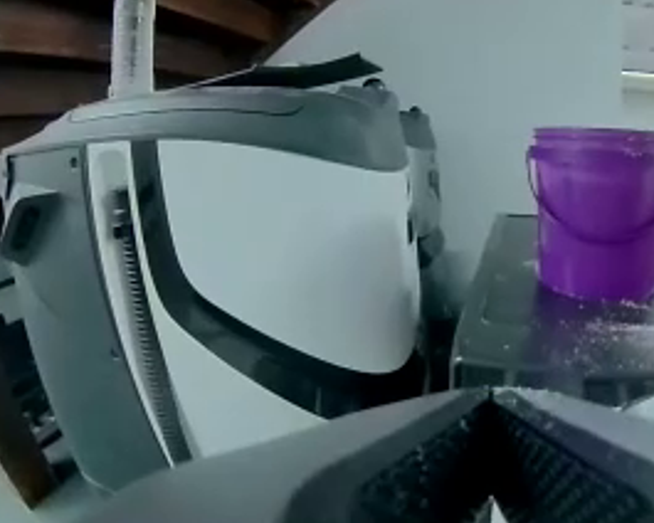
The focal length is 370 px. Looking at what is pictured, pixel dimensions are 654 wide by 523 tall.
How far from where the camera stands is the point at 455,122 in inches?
55.55

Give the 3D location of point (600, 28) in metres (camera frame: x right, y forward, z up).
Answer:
(1.030, 1.029, 0.952)

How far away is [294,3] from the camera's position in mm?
1451

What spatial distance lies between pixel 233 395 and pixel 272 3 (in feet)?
5.182

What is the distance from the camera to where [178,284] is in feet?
1.538

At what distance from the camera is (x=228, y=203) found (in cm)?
43.6

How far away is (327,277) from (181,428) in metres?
0.298

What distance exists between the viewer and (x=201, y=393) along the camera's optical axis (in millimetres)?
501

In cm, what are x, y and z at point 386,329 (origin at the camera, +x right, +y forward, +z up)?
(7.6, 50.8, -9.2)

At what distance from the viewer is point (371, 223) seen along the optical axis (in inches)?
18.64

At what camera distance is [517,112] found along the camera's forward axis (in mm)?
1292

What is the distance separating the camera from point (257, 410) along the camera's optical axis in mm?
493

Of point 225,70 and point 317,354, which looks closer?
point 317,354

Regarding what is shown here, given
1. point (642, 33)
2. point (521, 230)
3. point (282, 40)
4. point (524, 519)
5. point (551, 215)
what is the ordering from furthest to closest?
point (642, 33)
point (282, 40)
point (521, 230)
point (551, 215)
point (524, 519)

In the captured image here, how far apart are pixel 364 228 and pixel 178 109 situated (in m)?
0.265

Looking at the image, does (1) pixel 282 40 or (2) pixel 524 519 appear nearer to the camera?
(2) pixel 524 519

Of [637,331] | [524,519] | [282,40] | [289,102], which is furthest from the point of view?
[282,40]

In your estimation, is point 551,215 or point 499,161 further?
point 499,161

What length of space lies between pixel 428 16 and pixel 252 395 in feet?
4.917

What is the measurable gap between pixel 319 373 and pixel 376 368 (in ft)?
0.249

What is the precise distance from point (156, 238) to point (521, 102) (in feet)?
4.586

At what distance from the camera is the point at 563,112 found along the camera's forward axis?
3.972 ft

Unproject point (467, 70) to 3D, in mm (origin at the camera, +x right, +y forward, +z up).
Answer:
(527, 1317, 783)
